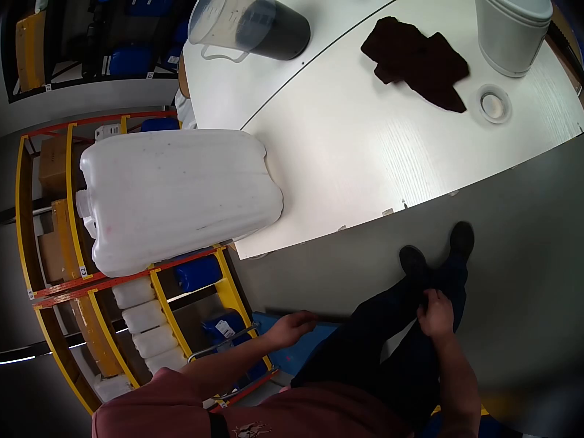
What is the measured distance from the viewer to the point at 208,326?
1.929m

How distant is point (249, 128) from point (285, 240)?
285 millimetres

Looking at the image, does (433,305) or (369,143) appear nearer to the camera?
(369,143)

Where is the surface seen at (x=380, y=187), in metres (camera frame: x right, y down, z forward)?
(0.140, -0.050, 0.336)

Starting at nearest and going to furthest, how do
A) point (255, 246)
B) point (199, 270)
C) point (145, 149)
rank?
1. point (145, 149)
2. point (255, 246)
3. point (199, 270)

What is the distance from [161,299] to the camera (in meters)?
1.614

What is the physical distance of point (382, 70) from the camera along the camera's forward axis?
0.259 meters

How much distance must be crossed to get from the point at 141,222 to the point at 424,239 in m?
0.991

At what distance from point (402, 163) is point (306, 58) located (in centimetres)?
27.6

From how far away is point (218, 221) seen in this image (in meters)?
0.344

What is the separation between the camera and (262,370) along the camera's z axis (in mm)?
1926

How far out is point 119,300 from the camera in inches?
54.98

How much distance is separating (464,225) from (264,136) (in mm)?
888

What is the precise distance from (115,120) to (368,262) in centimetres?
276.3

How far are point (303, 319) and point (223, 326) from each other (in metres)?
1.773

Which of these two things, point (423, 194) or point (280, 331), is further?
point (280, 331)

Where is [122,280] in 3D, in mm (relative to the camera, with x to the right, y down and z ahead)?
(-1394, 522, 1412)

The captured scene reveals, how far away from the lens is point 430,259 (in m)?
0.836

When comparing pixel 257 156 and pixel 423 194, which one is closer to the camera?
pixel 423 194

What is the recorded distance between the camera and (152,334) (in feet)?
4.776

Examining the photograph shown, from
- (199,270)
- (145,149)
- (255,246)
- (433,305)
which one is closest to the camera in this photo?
(145,149)

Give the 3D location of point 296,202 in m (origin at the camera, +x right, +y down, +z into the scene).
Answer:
(0.010, -0.034, 0.464)

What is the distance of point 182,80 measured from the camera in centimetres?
74.7
